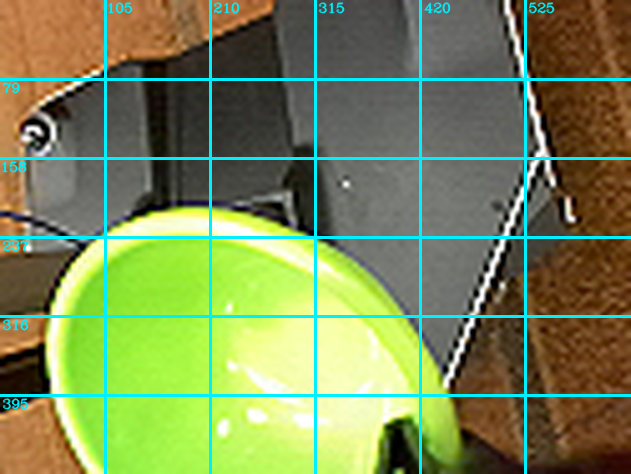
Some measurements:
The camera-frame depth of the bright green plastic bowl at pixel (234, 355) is 16 cm.
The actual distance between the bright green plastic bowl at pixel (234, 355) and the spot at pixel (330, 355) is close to 4 cm.
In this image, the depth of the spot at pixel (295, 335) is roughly 16 cm.
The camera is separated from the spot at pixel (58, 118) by 64 cm.
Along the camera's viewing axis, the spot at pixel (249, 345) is 16 cm out.
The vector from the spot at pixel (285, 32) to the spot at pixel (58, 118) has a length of 35 cm.
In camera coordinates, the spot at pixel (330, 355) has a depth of 15 cm.
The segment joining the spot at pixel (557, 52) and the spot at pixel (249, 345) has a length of 66 cm.
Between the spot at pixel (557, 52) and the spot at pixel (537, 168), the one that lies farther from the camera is the spot at pixel (557, 52).
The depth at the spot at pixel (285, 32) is 49 cm.
